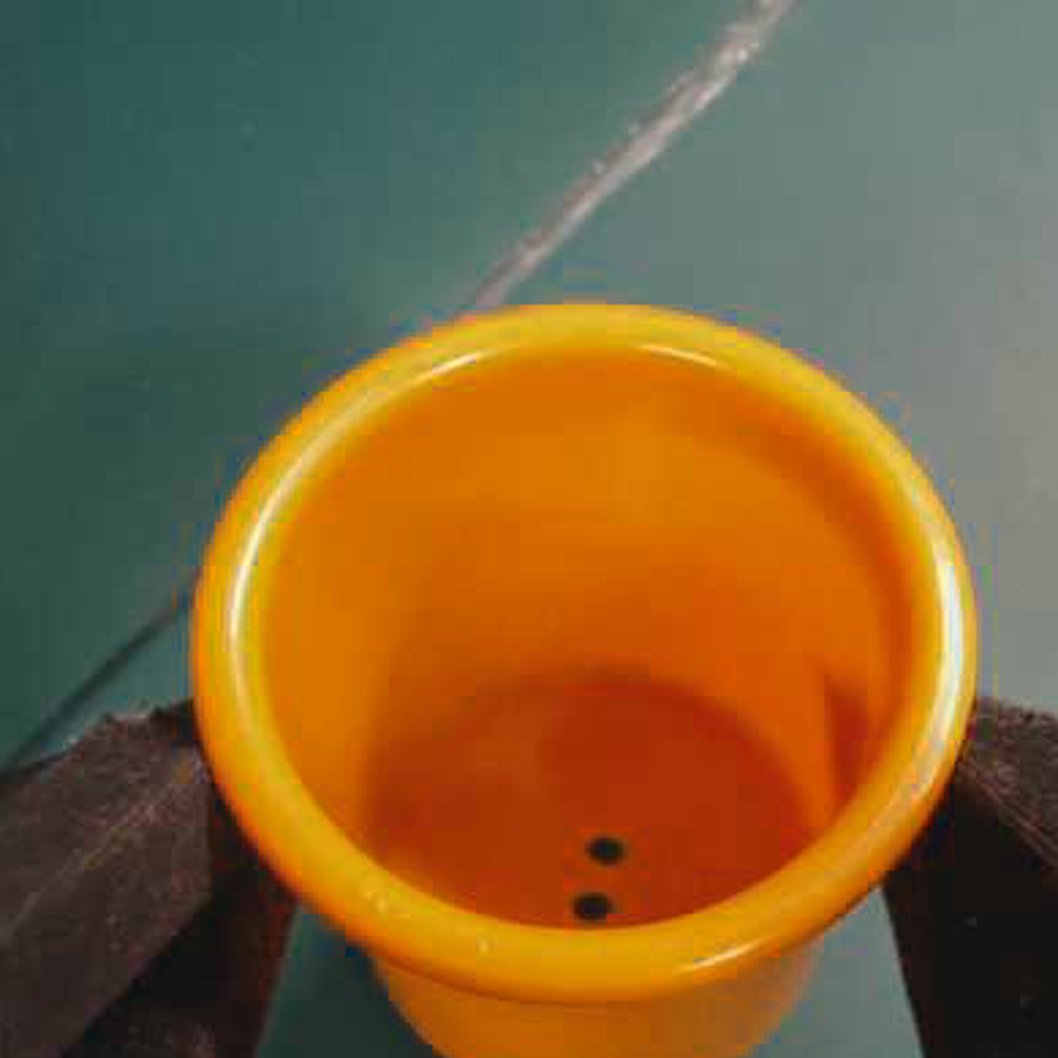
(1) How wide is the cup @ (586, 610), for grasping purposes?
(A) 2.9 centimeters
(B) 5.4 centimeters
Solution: B
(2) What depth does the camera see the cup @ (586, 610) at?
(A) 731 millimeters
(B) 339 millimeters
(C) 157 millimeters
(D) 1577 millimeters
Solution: C
